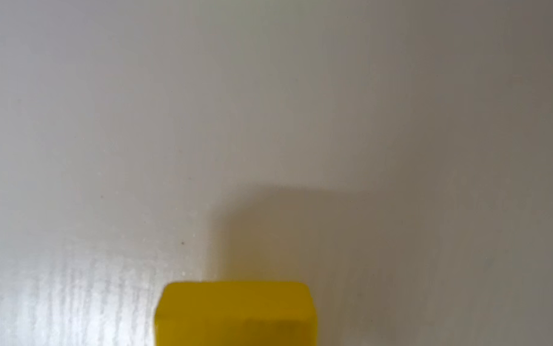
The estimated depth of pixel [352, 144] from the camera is 0.10 m.
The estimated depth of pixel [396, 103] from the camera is 0.10 m.
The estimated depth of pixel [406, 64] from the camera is 0.09 m.
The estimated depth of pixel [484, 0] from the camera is 0.09 m.
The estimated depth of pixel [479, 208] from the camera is 0.10 m.
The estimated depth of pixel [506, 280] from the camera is 0.10 m.
